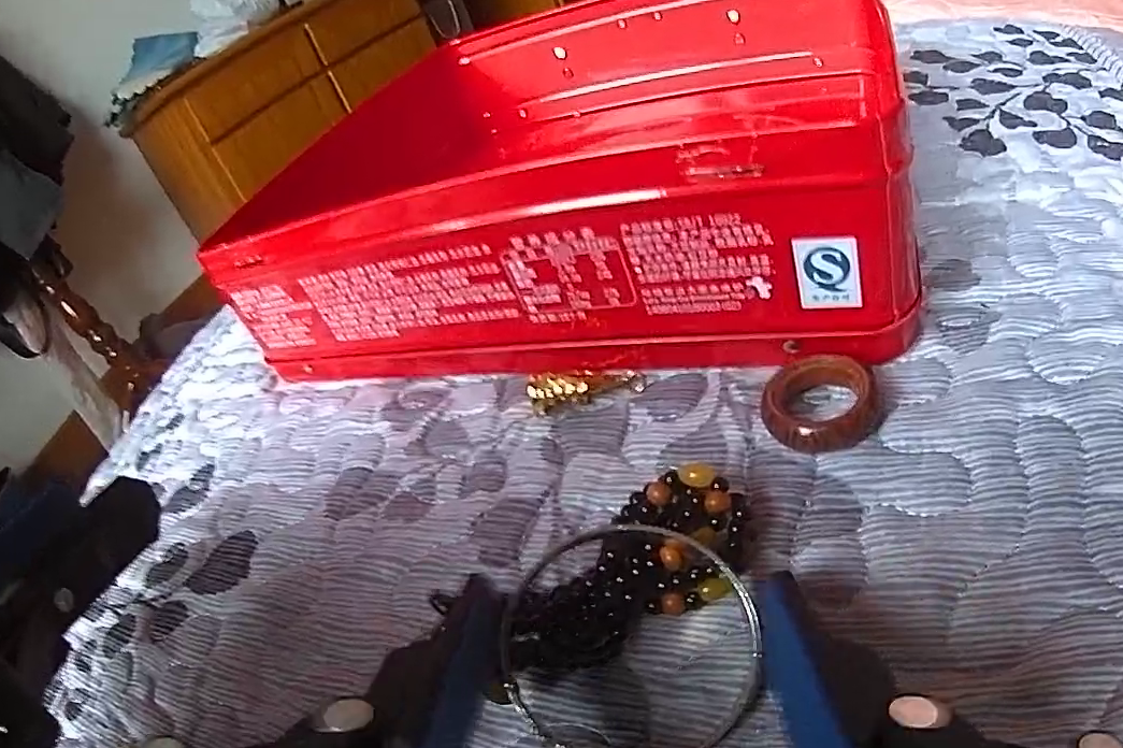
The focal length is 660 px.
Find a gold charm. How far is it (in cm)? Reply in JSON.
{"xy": [548, 391], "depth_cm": 18.2}
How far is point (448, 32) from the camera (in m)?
1.710
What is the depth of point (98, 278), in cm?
135.1
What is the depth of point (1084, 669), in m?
0.093
